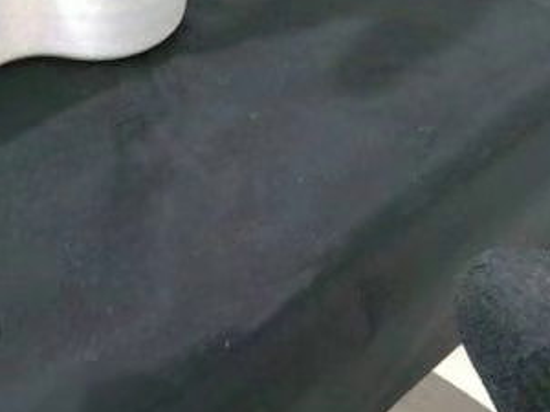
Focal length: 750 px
Checking: how far is pixel (475, 193) from my camera right now?

272 millimetres

Which one is less deep in the scene, pixel (255, 187) or pixel (505, 372)?

pixel (505, 372)

For my depth test, please say which of pixel (261, 281) and pixel (167, 28) is the farther object.

pixel (167, 28)

Tell me how far into the scene pixel (129, 271) sits, measured from the camera.

212 millimetres

depth of pixel (202, 268)

218 millimetres

